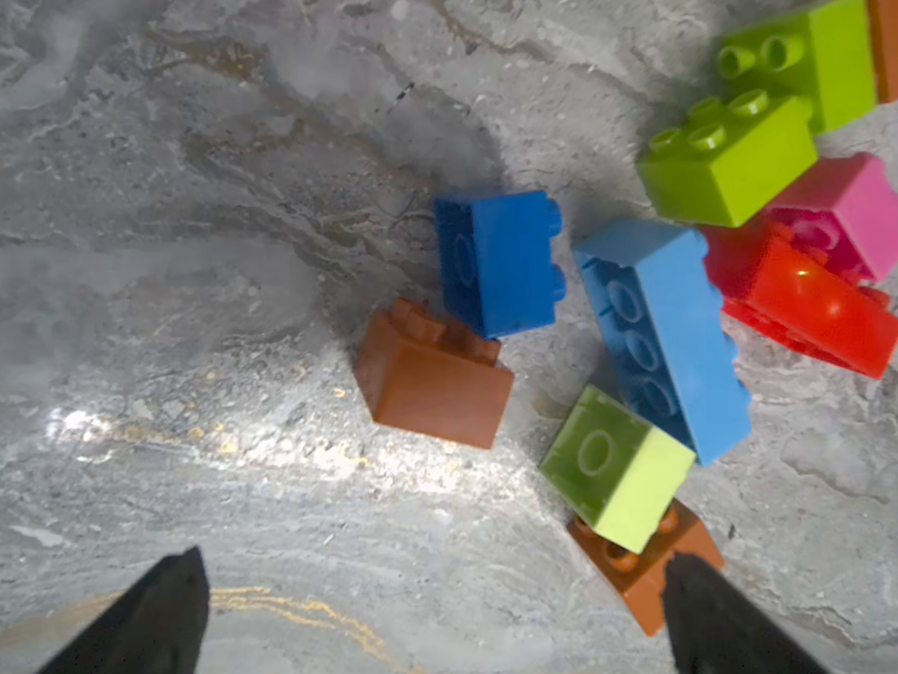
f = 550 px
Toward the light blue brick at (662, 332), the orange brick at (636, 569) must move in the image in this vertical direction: up.
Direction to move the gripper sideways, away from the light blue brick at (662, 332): left.
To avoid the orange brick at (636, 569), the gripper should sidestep left.
